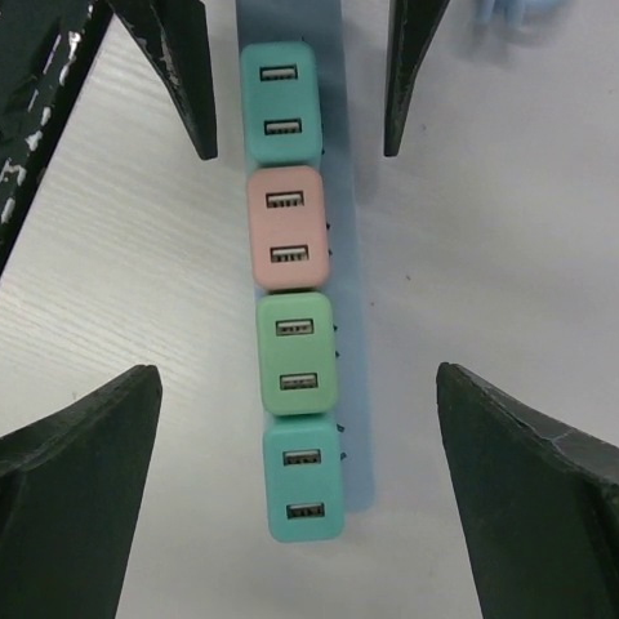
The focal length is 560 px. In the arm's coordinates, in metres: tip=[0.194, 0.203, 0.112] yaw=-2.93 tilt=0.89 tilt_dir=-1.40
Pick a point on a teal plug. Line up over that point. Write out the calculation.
Teal plug: pixel (302, 454)
Spot straight below the gripper: (290, 362)
Offset right in the image ~ 0.004 m
Offset up in the image ~ -0.030 m
Image right, in the arm's axes = (cos(yaw), sin(yaw)) = (cos(-2.93), sin(-2.93)) = (-0.978, -0.210)
Image up, in the arm's axes = (-sin(yaw), cos(yaw)) = (0.210, -0.978)
Move = offset right * image right + offset up * image up = 0.004 * (-0.978, -0.210) + (-0.030) * (0.210, -0.978) = (-0.010, 0.028) m
New position = tip + move = (0.194, 0.203) + (-0.010, 0.028) = (0.184, 0.231) m
Length of the move = sqrt((-0.010)**2 + 0.028**2) = 0.030 m
Lined up before the move (within 0.02 m)? 0.030 >= 0.02, so no
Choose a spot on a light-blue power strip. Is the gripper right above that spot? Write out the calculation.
Light-blue power strip: pixel (317, 29)
Spot straight below the gripper: (290, 362)
Offset right in the image ~ 0.012 m
Offset up in the image ~ 0.132 m
Image right, in the arm's axes = (cos(yaw), sin(yaw)) = (cos(-2.93), sin(-2.93)) = (-0.978, -0.210)
Image up, in the arm's axes = (-sin(yaw), cos(yaw)) = (0.210, -0.978)
Move = offset right * image right + offset up * image up = 0.012 * (-0.978, -0.210) + 0.132 * (0.210, -0.978) = (0.016, -0.132) m
New position = tip + move = (0.194, 0.203) + (0.016, -0.132) = (0.210, 0.071) m
Length of the move = sqrt(0.016**2 + (-0.132)**2) = 0.133 m
Lined up (within 0.02 m)? 0.133 >= 0.02, so no
